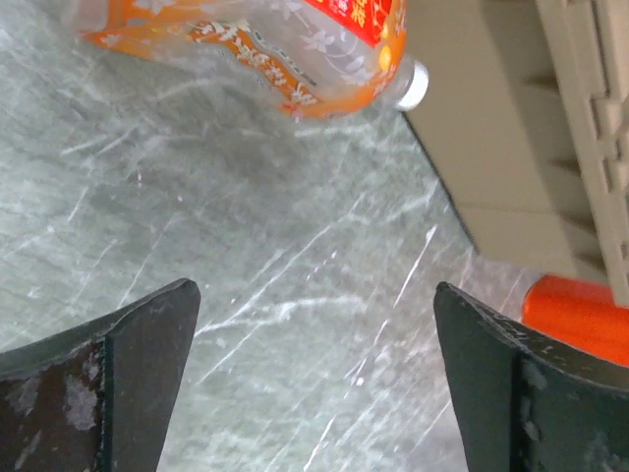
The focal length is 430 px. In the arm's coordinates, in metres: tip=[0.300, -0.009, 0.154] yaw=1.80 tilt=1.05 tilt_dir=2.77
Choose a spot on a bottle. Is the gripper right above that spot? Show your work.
Bottle: pixel (314, 56)
Spot straight below the gripper: (155, 250)
Gap right in the picture ≈ 0.030 m
Gap up in the picture ≈ 0.095 m
Picture right, in the arm's axes = (cos(yaw), sin(yaw)) = (cos(1.80), sin(1.80)) = (-0.227, 0.974)
Picture up, in the arm's axes = (-sin(yaw), cos(yaw)) = (-0.974, -0.227)
Move = gap right · picture right + gap up · picture up = 0.030 · (-0.227, 0.974) + 0.095 · (-0.974, -0.227) = (-0.099, 0.008) m
Target = tip + move = (0.300, -0.009) + (-0.099, 0.008) = (0.201, -0.001) m
Length of the move = √((-0.099)² + 0.008²) = 0.099 m
Lined up (within 0.02 m)? 0.099 ≥ 0.02, so no
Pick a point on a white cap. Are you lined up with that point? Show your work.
White cap: pixel (410, 100)
Spot straight below the gripper: (155, 250)
Gap right in the picture ≈ 0.131 m
Gap up in the picture ≈ 0.096 m
Picture right, in the arm's axes = (cos(yaw), sin(yaw)) = (cos(1.80), sin(1.80)) = (-0.227, 0.974)
Picture up, in the arm's axes = (-sin(yaw), cos(yaw)) = (-0.974, -0.227)
Move = gap right · picture right + gap up · picture up = 0.131 · (-0.227, 0.974) + 0.096 · (-0.974, -0.227) = (-0.123, 0.106) m
Target = tip + move = (0.300, -0.009) + (-0.123, 0.106) = (0.177, 0.097) m
Length of the move = √((-0.123)² + 0.106²) = 0.162 m
Lined up (within 0.02 m)? 0.162 ≥ 0.02, so no
